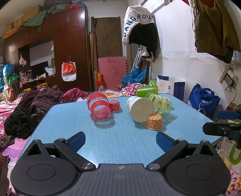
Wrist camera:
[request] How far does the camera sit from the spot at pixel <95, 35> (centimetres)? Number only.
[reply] 237.5
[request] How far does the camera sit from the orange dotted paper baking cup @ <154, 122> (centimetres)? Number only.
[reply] 27.7
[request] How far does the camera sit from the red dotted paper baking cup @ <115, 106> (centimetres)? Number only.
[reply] 37.6
